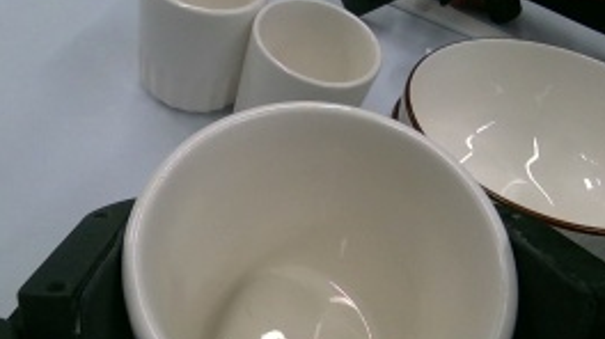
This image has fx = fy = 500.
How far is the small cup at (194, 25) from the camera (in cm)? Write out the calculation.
Real size ~ 5.4 cm
Endpoints: (140, 25), (250, 25)
Apparent size = 250 - 140 = 110 px
Distance from the camera = focal length * real size / apparent size = 500 * 5.4 / 110 = 24.5 cm
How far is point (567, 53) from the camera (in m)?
0.227
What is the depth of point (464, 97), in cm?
23.4
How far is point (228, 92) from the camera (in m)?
0.267
